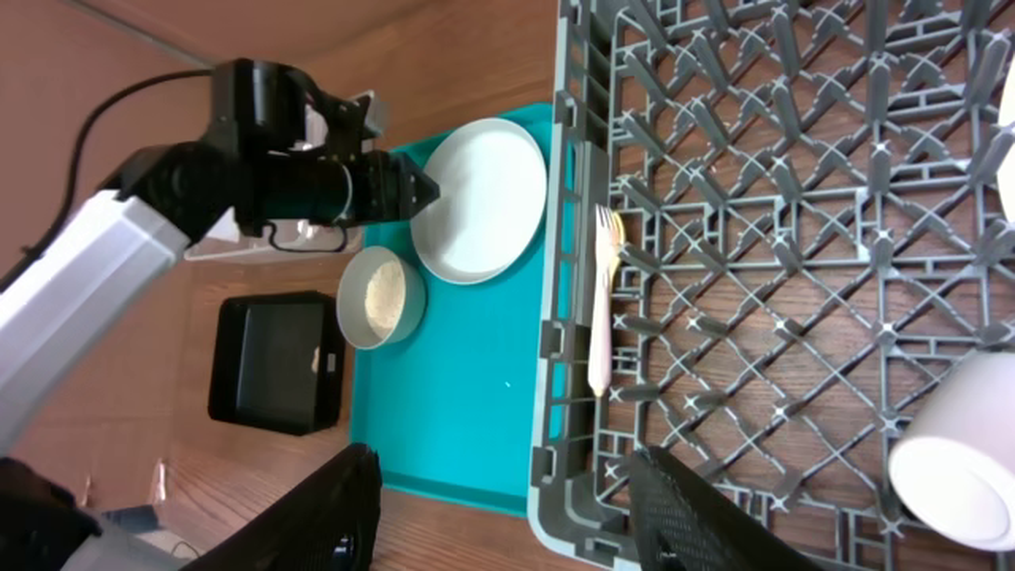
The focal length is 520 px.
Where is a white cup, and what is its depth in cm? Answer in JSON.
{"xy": [953, 452], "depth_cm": 23.6}
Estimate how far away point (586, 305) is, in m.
0.43
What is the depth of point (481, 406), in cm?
53.7
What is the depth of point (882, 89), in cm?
34.4
